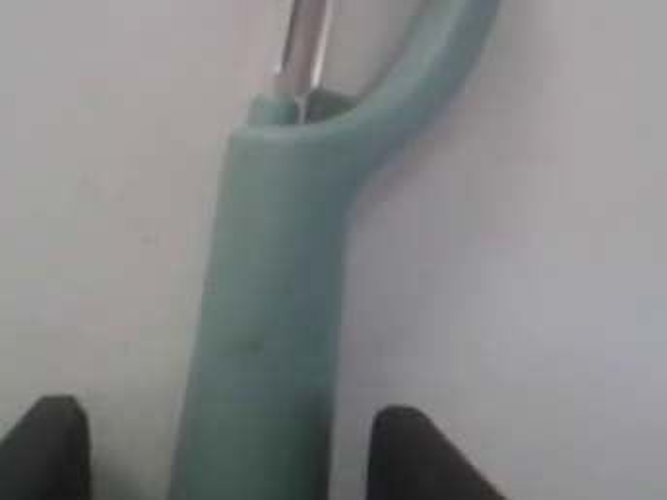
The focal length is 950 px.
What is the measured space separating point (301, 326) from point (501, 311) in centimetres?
4.5

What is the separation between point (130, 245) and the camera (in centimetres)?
12.2

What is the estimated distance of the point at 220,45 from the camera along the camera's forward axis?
0.124m

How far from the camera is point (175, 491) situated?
0.364 ft

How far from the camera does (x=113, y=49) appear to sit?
4.69 inches

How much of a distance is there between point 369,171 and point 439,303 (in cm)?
3.0

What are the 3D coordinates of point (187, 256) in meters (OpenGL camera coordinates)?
(-0.019, -0.001, -0.125)

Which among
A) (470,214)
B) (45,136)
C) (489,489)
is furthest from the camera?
(470,214)

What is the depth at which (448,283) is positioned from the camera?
0.141m

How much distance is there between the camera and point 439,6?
5.12 inches

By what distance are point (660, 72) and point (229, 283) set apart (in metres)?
0.081

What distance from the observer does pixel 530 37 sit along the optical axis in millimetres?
143

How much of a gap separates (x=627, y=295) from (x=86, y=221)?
84 millimetres

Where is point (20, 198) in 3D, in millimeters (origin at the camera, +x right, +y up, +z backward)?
(-39, 6, -116)

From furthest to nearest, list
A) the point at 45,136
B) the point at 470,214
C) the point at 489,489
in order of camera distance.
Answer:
1. the point at 470,214
2. the point at 45,136
3. the point at 489,489

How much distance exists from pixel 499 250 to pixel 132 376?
5.7 cm

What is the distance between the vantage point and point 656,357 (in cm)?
15.6

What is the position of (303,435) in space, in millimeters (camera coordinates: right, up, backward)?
(-3, -21, -110)

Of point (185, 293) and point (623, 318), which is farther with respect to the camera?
point (623, 318)

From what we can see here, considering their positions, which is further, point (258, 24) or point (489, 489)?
point (258, 24)

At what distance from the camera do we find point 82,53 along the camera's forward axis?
0.386 feet

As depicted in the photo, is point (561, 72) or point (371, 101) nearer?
point (371, 101)

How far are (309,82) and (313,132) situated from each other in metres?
0.019
